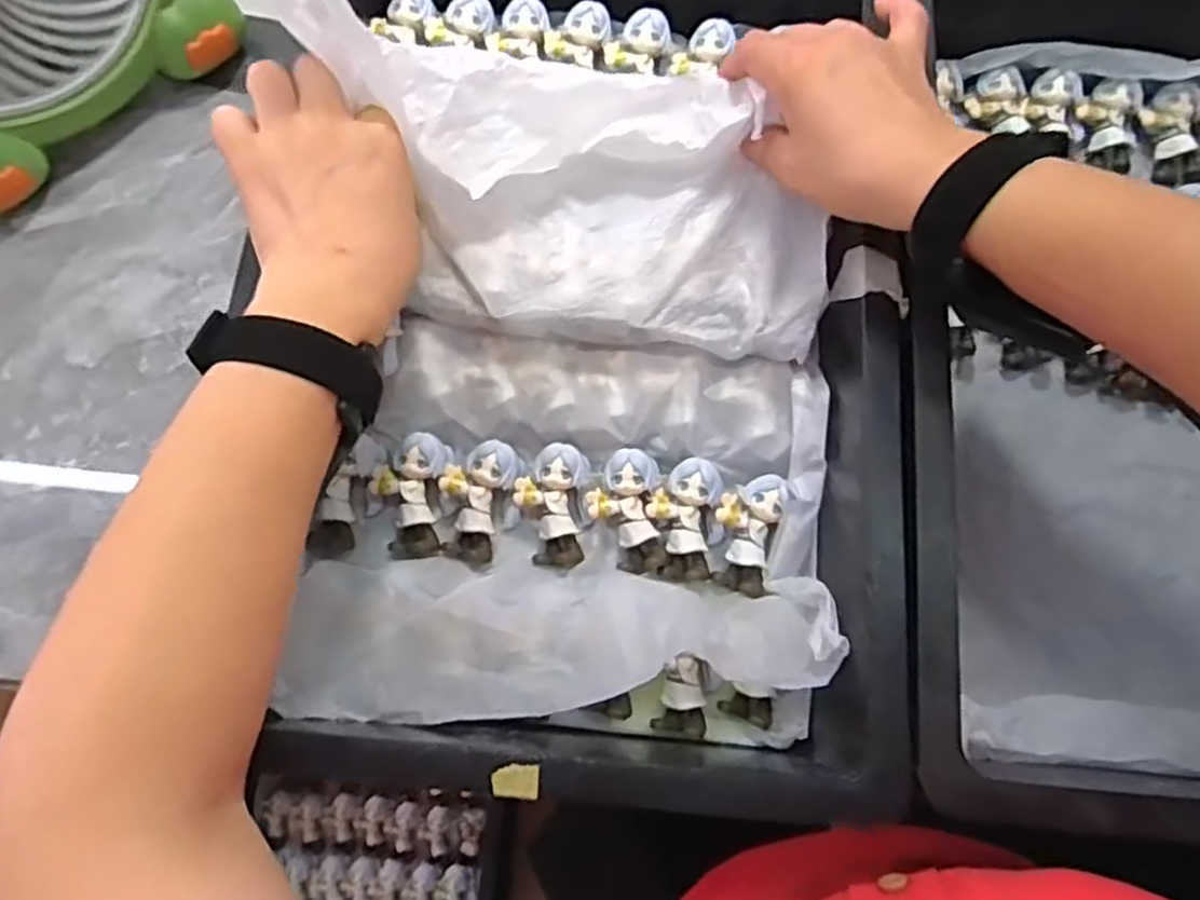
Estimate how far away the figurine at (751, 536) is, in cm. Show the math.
Edge pixels: (775, 474), (745, 596)
True size ≈ 6.5 cm
Size in pixels = sqrt((775 - 745)^2 + (596 - 474)^2) = 126 px
Focal length ≈ 780 px
Depth = focal length * true size / size in pixels = 780 * 6.5 / 126 = 40.2 cm
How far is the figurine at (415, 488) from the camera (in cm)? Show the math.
Edge pixels: (415, 432), (399, 560)
True size ≈ 6.8 cm
Size in pixels = sqrt((415 - 399)^2 + (560 - 432)^2) = 129 px
Depth = focal length * true size / size in pixels = 780 * 6.8 / 129 = 41.1 cm
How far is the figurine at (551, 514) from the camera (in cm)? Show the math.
Edge pixels: (554, 442), (546, 567)
True size ≈ 6.6 cm
Size in pixels = sqrt((554 - 546)^2 + (567 - 442)^2) = 125 px
Depth = focal length * true size / size in pixels = 780 * 6.6 / 125 = 41.2 cm
